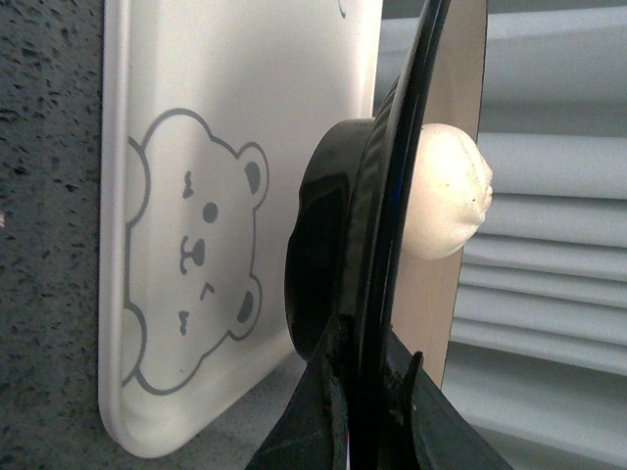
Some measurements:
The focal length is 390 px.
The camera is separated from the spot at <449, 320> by 24.4 centimeters.
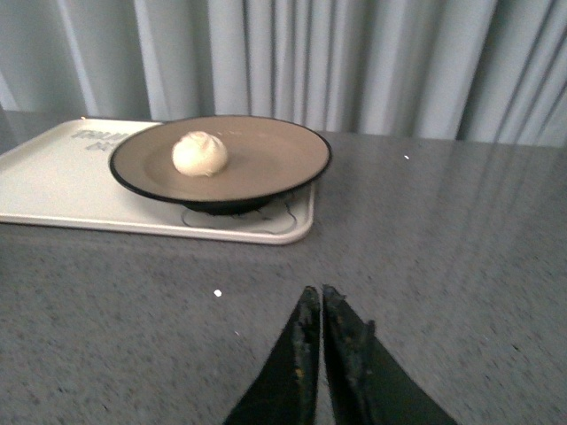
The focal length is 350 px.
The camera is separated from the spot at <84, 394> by 19.6 centimeters.
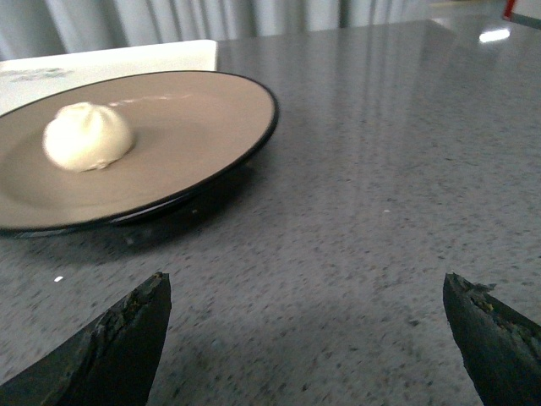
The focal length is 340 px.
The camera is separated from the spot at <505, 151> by 26.9 centimeters.
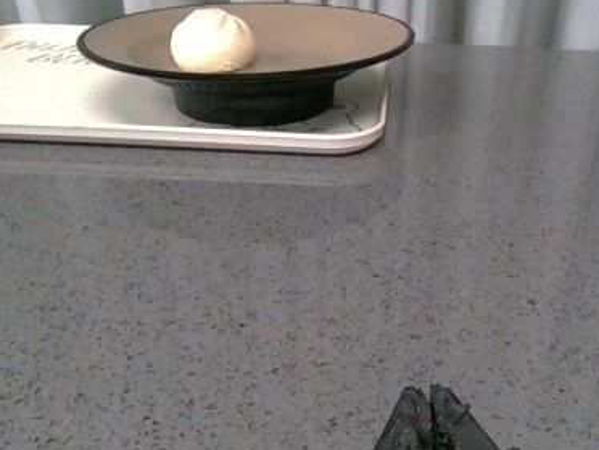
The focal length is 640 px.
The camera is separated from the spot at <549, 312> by 24.1 centimeters.
